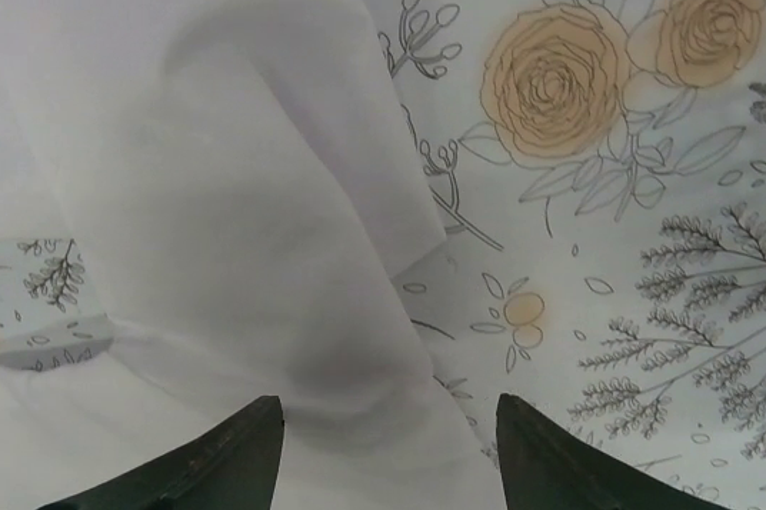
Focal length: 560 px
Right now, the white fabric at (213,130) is 3.4 inches from the gripper tips.
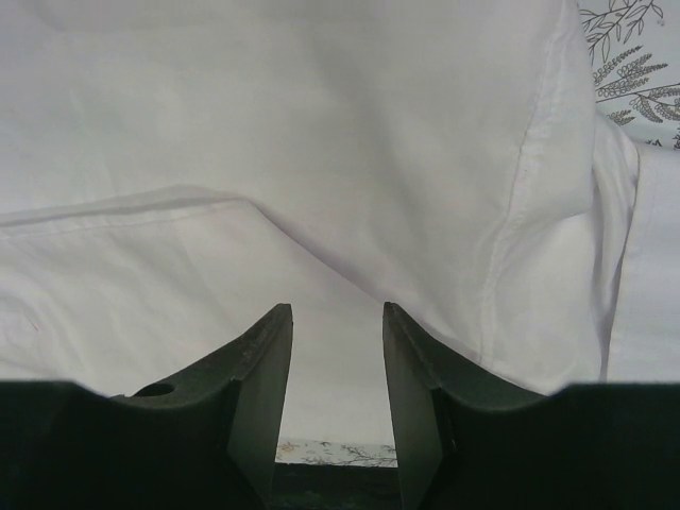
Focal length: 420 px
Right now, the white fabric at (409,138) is 3.8 inches from the gripper tips.
